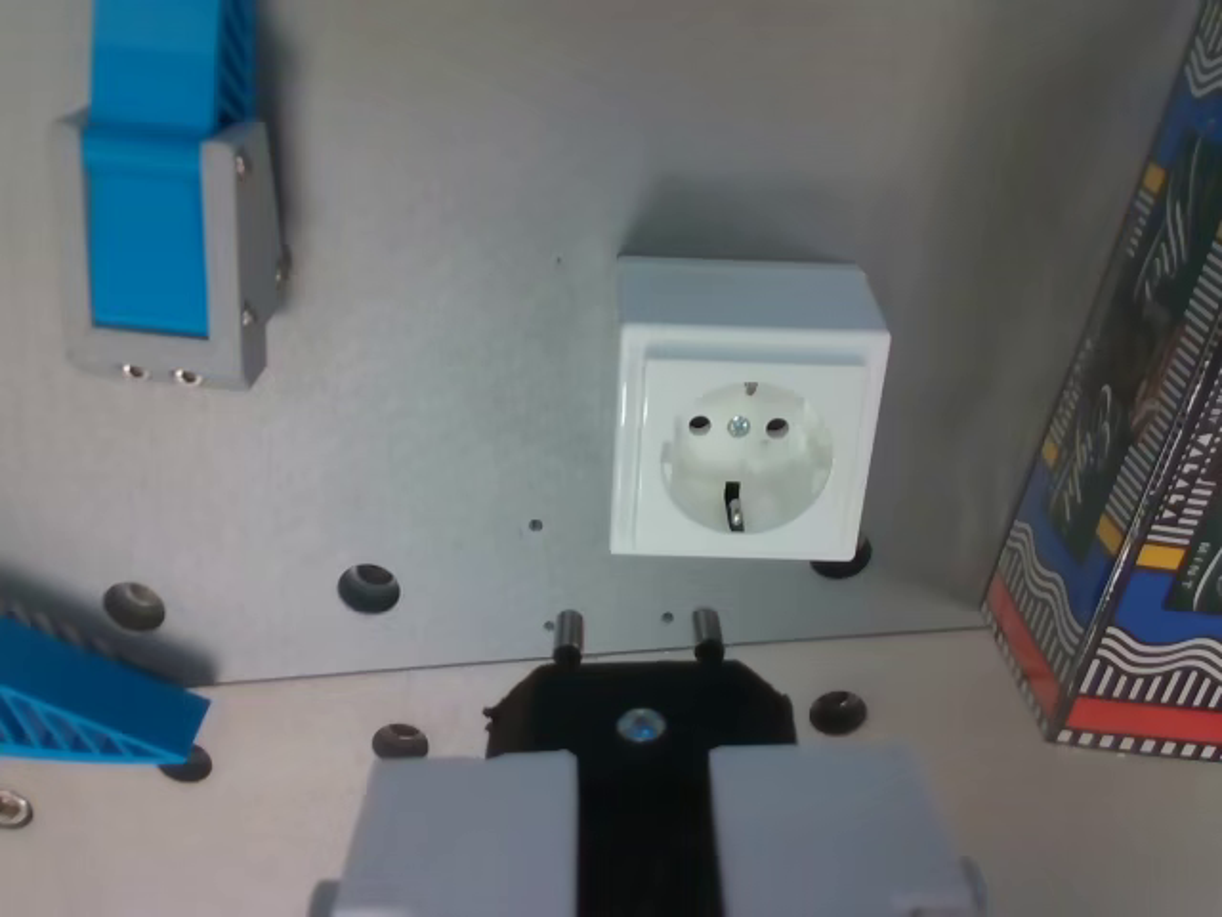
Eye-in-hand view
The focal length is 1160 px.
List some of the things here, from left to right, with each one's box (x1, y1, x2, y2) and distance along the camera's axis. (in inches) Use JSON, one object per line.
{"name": "blue plastic part", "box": [0, 617, 210, 764], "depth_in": 12.8}
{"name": "gray metal bracket", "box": [52, 111, 286, 390], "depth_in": 10.1}
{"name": "blue plastic part", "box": [82, 0, 256, 338], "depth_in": 9.7}
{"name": "white power socket", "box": [611, 258, 890, 562], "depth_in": 10.4}
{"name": "blue patterned box", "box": [985, 0, 1222, 760], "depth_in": 10.9}

